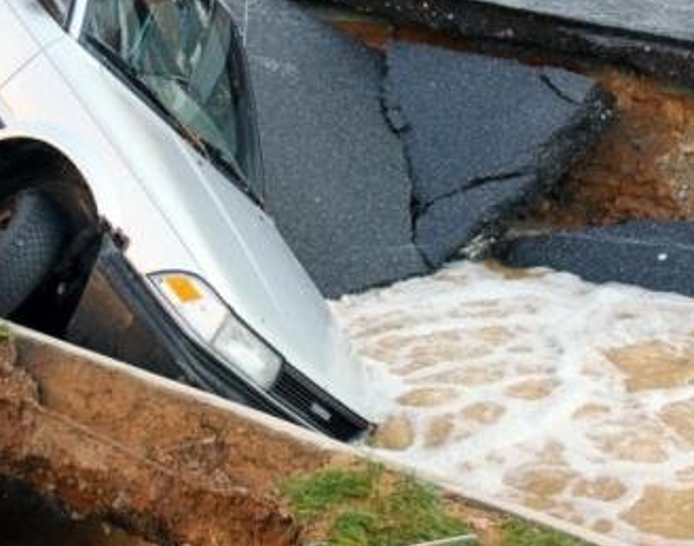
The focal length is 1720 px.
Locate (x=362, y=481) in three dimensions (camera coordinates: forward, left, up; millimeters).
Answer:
(3933, -36, -472)

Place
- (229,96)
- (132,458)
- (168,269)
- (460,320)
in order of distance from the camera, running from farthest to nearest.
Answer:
(460,320), (229,96), (168,269), (132,458)

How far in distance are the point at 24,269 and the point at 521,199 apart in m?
3.68

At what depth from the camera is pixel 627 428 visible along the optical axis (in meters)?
6.45

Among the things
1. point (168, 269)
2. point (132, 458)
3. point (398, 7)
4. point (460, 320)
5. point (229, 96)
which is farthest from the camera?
point (398, 7)

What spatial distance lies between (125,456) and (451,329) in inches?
129

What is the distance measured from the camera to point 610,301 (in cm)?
770

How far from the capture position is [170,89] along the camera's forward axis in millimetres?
5860

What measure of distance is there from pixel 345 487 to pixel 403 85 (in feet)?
17.0

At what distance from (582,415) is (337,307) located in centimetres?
149

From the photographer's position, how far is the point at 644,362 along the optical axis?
7.04 metres

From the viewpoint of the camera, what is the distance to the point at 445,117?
8.64 metres

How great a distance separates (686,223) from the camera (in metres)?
8.28

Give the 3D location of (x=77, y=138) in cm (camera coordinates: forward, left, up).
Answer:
(529, 83, 41)

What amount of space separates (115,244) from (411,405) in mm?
1923

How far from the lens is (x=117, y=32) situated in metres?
5.78

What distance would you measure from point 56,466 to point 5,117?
1475mm

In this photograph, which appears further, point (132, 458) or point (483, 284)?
point (483, 284)

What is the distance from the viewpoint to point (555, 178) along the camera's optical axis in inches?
338

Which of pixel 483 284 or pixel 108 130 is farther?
pixel 483 284

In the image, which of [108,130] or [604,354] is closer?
[108,130]

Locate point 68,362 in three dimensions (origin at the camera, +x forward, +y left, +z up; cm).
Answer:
(454, 73, -23)

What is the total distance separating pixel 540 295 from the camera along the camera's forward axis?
25.5 ft
